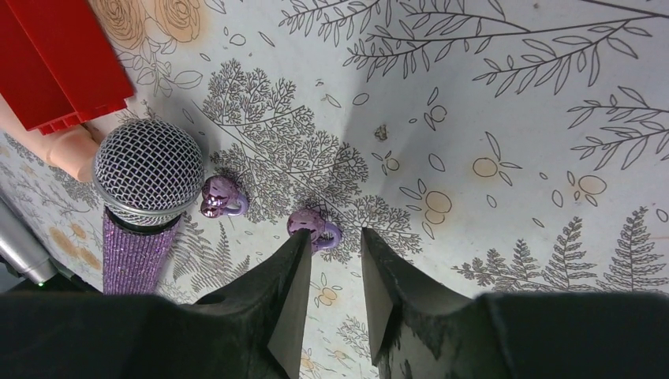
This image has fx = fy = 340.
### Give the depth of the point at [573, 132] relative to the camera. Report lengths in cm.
Estimated at 10.8 cm.

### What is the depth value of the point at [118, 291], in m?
It's roughly 0.243 m from the lens.

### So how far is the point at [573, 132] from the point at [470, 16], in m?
Estimated: 0.049 m.

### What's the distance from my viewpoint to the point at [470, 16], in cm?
Roughly 10.4 cm.

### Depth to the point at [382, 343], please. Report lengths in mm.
81 mm, roughly.

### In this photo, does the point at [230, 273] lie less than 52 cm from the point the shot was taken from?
yes

